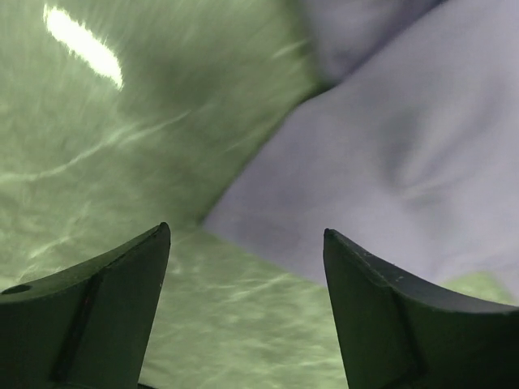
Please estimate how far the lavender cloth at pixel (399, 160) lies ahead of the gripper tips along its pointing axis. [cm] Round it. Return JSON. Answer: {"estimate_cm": 6}
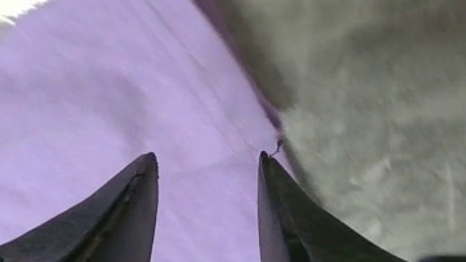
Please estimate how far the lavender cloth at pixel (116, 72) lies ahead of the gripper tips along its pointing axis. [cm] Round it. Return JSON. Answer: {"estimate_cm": 6}
